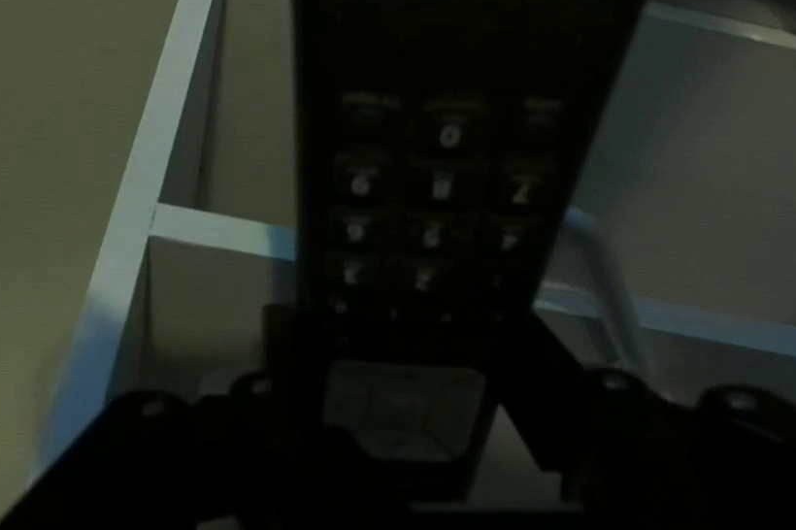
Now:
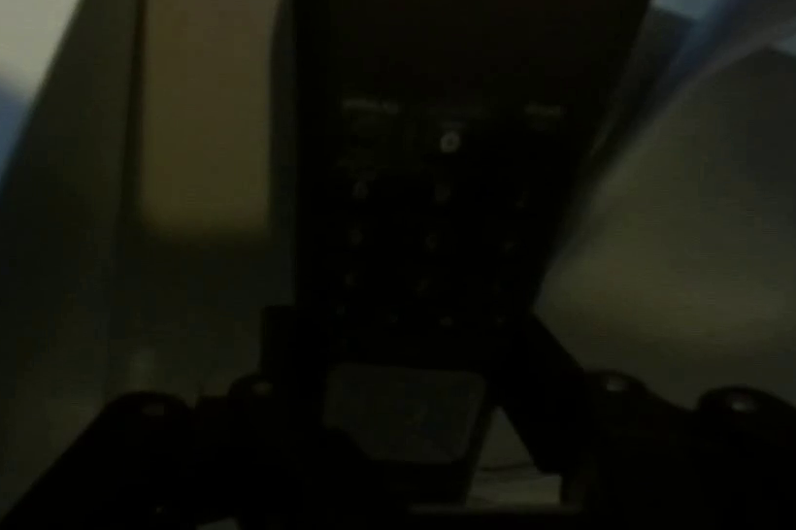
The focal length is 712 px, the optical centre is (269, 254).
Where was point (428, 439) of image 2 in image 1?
moved
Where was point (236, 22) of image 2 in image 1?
[203, 301]
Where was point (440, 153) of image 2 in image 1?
moved
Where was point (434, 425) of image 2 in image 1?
moved
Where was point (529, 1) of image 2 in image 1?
moved
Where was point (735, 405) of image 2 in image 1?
on the gripper
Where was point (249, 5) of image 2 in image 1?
[209, 293]
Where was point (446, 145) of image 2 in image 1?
moved
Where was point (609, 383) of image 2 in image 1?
on the gripper
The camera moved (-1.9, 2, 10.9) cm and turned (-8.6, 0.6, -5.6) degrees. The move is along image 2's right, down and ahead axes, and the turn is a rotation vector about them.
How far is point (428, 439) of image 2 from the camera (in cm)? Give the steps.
Same point in image 1: it moved, so can't triangulate
Depth by eye ~ 16.6 cm
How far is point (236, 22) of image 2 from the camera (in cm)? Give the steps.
Same point in image 1: (203, 301)
Lens distortion: small
Corrected for the turn = (203, 301) rotated by (8.6, -0.6, 5.6) degrees = (196, 187)
Shift in y = 187 - 22 = 165 px
Pixels from centre = 187 - 254 = -67 px
Depth = (focal length * move down - pixels from centre * move ahead) / shift = (712 * 2 - (-67) * 10.9) / 165 = (1424 - (-730.3)) / 165 = 2154.3 / 165 = 13.1 cm
